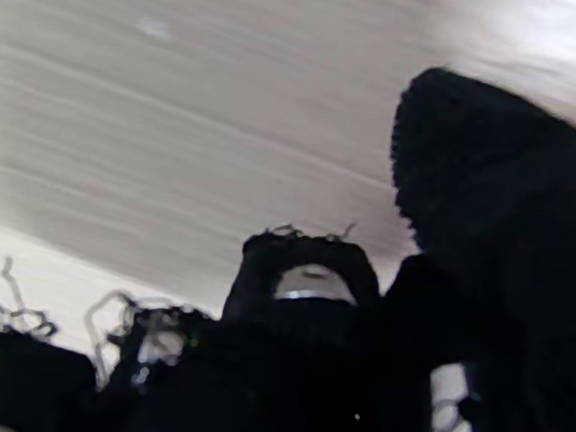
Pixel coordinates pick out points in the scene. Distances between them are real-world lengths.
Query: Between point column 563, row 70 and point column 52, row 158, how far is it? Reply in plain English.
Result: About 0.10 m apart.
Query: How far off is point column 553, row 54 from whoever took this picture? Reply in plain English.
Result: Point column 553, row 54 sits about 0.10 m away.
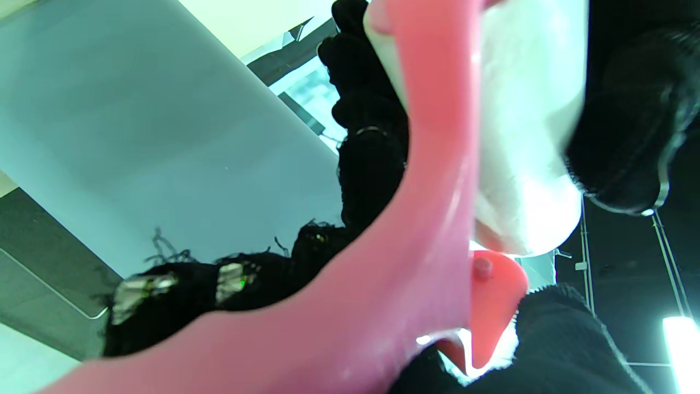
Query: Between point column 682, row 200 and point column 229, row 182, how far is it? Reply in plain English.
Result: About 3.33 m apart.
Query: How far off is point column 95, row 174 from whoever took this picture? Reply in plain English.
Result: Point column 95, row 174 sits about 0.16 m away.
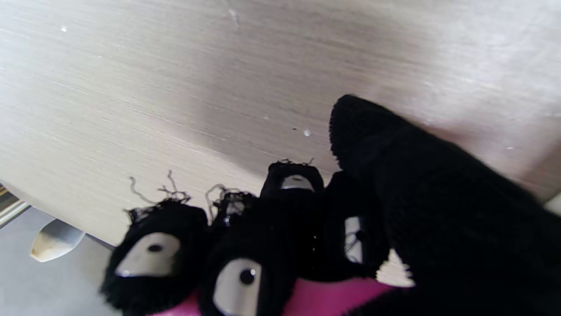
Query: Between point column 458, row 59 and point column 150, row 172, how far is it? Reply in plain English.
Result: About 0.20 m apart.
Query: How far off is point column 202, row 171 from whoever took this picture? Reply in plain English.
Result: Point column 202, row 171 sits about 0.17 m away.
